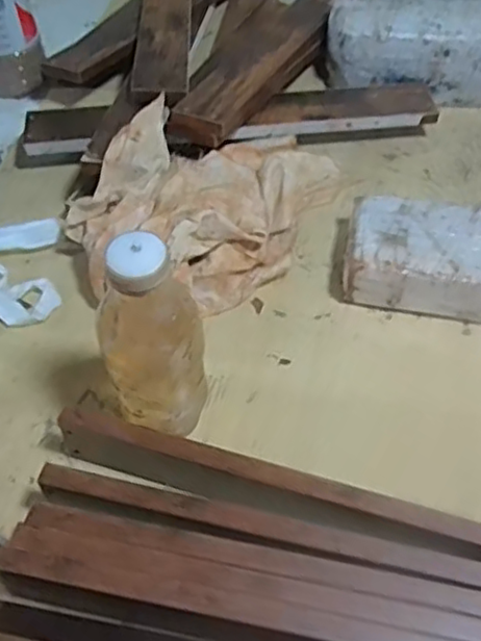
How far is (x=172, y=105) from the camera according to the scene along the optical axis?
72.5cm

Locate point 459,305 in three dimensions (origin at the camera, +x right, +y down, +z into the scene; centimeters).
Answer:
(20.4, -1.4, 63.3)

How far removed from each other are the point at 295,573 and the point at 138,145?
1.425 ft

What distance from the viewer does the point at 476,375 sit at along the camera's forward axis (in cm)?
60.7

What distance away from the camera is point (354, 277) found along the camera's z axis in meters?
0.637

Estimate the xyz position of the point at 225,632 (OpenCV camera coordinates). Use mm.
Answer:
(-10, 213, 490)

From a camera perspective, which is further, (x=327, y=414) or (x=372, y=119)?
(x=372, y=119)

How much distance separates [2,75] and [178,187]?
378mm

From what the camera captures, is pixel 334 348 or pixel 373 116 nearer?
pixel 334 348

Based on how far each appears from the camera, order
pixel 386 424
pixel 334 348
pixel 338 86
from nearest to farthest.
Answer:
pixel 386 424, pixel 334 348, pixel 338 86

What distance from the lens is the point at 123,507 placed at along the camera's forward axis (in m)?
0.506

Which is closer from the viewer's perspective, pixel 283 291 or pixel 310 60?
pixel 283 291

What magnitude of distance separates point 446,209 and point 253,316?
0.215 metres

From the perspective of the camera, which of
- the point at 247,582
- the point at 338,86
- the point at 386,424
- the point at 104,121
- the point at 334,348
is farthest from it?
the point at 338,86

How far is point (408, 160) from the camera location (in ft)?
2.617

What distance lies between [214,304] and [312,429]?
0.160 m

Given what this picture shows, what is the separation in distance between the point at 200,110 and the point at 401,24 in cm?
28.0

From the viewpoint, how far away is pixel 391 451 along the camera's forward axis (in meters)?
0.565

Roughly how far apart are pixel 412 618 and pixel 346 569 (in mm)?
49

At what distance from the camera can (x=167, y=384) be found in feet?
1.696

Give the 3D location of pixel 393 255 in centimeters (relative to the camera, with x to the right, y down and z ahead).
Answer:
(14.1, -6.0, 62.8)

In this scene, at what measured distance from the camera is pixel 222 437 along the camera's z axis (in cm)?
59.2

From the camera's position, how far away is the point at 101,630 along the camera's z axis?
50.6 centimetres
